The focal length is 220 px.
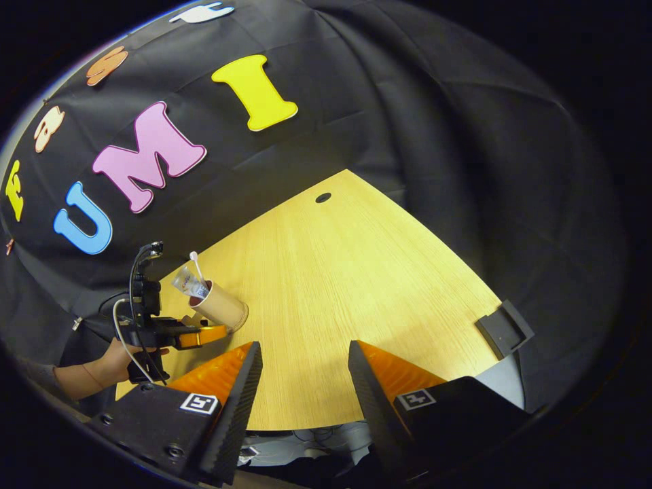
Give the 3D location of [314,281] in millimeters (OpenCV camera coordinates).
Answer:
(-21, 77, 393)

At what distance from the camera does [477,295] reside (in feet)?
0.737

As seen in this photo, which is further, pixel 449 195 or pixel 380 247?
pixel 449 195

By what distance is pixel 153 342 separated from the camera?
194mm

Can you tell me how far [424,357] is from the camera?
0.203 meters

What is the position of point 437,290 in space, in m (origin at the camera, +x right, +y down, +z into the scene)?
(0.154, 0.069, 0.264)

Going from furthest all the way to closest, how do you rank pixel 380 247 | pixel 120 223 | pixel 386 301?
pixel 120 223
pixel 380 247
pixel 386 301

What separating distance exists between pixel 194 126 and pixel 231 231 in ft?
1.530

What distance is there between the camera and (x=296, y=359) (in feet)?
0.901

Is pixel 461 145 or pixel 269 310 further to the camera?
pixel 461 145

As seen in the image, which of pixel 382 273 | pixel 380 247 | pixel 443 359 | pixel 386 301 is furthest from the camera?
pixel 380 247

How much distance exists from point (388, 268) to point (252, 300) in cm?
28.6

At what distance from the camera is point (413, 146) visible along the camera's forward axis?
0.532 m

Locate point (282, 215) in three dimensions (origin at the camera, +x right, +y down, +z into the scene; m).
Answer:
(-0.138, -0.105, 0.674)

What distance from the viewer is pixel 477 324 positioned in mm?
197

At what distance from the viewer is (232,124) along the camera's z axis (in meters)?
0.509

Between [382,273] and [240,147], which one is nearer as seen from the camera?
[382,273]

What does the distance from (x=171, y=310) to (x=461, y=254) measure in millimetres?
1026

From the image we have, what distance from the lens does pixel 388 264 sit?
0.341m

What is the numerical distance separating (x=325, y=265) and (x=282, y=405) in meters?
0.290

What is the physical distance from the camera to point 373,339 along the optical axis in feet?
0.828

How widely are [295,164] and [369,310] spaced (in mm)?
571

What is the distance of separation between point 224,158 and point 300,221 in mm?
337
